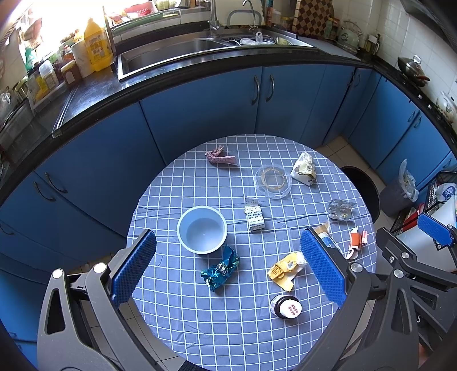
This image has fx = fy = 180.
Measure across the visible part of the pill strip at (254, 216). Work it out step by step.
Physical size: about 6.9 cm
Opposite edges: (249, 198), (258, 230)
Size in pixels = sqrt((258 - 249)^2 + (230 - 198)^2) = 33 px
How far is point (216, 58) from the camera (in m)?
0.38
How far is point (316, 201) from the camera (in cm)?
37.1
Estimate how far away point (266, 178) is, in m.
0.40
